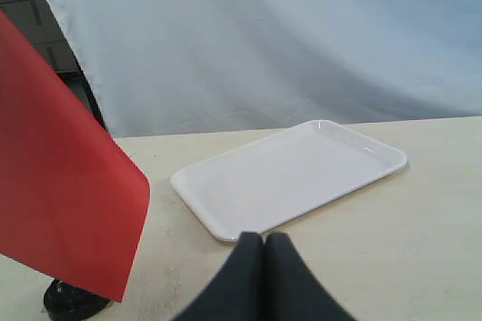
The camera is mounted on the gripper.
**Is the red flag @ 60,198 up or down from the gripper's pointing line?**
down

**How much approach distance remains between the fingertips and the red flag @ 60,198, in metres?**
0.221 m

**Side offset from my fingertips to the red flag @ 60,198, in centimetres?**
left 15.0 cm

